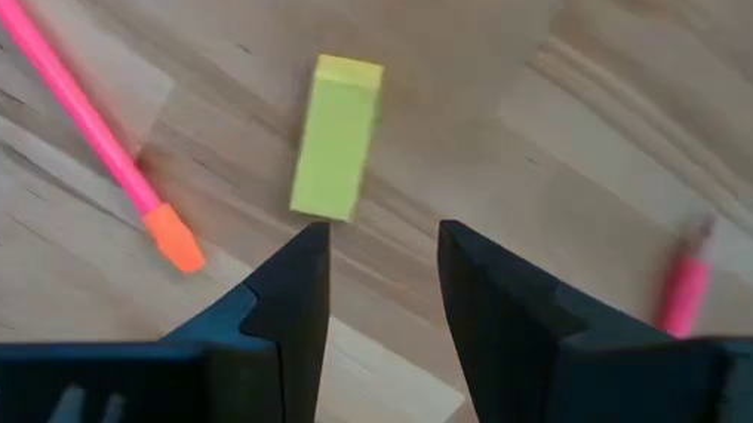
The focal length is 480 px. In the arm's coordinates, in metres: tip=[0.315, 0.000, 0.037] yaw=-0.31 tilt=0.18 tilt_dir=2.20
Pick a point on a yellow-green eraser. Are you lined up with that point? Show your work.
Yellow-green eraser: at (346, 85)
Spot straight below the gripper: (399, 179)
Error right in the picture ≈ -0.017 m
Error up in the picture ≈ 0.030 m
Picture right, in the arm's axes = (cos(yaw), sin(yaw)) = (cos(-0.31), sin(-0.31)) = (0.952, -0.305)
Picture up, in the arm's axes = (-sin(yaw), cos(yaw)) = (0.305, 0.952)
Move = error right * picture right + error up * picture up = -0.017 * (0.952, -0.305) + 0.030 * (0.305, 0.952) = (-0.007, 0.034) m
Target = tip + move = (0.315, 0.000) + (-0.007, 0.034) = (0.308, 0.034) m
Distance to move = sqrt((-0.007)^2 + 0.034^2) = 0.035 m
Lined up (within 0.02 m)? 0.035 >= 0.02, so no
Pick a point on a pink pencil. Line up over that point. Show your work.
Pink pencil: at (685, 293)
Spot straight below the gripper: (399, 179)
Error right in the picture ≈ 0.094 m
Error up in the picture ≈ -0.036 m
Picture right, in the arm's axes = (cos(yaw), sin(yaw)) = (cos(-0.31), sin(-0.31)) = (0.952, -0.305)
Picture up, in the arm's axes = (-sin(yaw), cos(yaw)) = (0.305, 0.952)
Move = error right * picture right + error up * picture up = 0.094 * (0.952, -0.305) + (-0.036) * (0.305, 0.952) = (0.079, -0.063) m
Target = tip + move = (0.315, 0.000) + (0.079, -0.063) = (0.394, -0.063) m
Distance to move = sqrt(0.079^2 + (-0.063)^2) = 0.101 m
Lined up before the move (within 0.02 m)? 0.101 >= 0.02, so no
